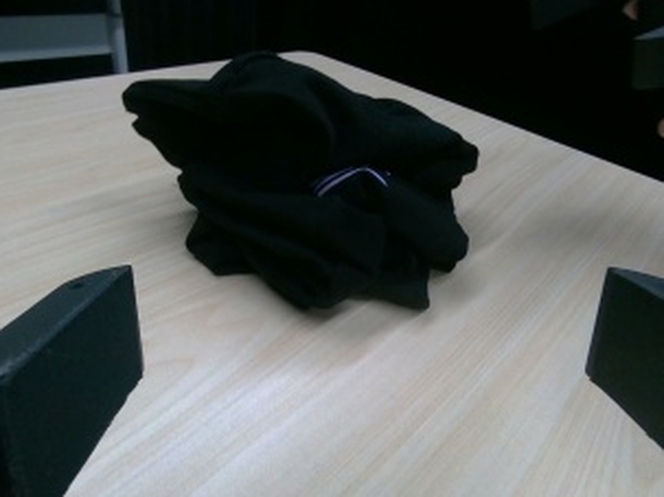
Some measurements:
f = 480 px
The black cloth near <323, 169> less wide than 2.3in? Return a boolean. false
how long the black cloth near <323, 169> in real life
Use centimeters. 19.4cm
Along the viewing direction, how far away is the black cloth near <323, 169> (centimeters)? 24.0cm
